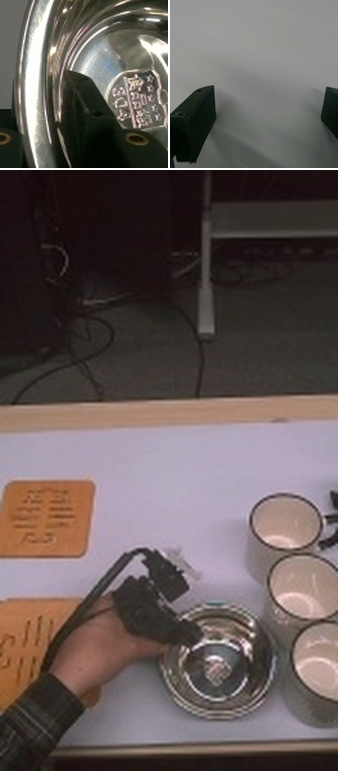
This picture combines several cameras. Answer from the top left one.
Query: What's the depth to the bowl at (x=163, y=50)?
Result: 0.133 m
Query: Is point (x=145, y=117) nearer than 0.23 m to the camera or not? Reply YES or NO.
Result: YES
